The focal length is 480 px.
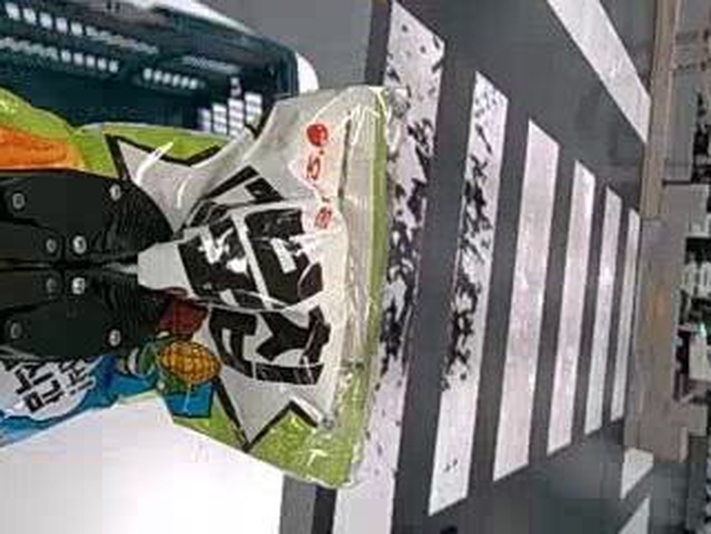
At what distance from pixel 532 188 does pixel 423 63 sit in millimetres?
1372

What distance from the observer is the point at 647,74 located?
5375 mm

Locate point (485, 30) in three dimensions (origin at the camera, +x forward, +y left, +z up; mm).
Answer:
(2547, -674, 1239)

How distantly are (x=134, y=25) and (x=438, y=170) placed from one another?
2070 mm

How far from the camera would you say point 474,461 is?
9.027 ft

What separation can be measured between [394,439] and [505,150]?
68.02 inches

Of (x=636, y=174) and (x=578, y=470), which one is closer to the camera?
(x=578, y=470)

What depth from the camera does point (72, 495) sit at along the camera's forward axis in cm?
42.0

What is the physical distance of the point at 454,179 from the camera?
2395 mm

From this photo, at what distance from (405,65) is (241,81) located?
176.8cm

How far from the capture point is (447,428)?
2.496 meters

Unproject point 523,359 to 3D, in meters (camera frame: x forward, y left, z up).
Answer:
(3.199, -1.080, -0.599)

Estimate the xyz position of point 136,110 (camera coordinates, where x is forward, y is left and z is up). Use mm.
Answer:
(440, 207, 148)

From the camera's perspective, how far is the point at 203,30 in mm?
321

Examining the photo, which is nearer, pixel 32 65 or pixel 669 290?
pixel 32 65

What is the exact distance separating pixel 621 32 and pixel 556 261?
2.477 m

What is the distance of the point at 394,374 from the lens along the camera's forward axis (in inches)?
83.24

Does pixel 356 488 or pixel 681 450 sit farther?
pixel 681 450

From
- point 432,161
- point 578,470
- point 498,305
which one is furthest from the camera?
point 578,470

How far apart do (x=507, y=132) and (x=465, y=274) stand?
913 millimetres

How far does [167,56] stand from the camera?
14.32 inches

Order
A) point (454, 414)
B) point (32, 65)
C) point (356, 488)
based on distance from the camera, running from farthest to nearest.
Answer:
point (454, 414) > point (356, 488) > point (32, 65)

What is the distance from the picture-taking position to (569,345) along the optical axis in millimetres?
3908
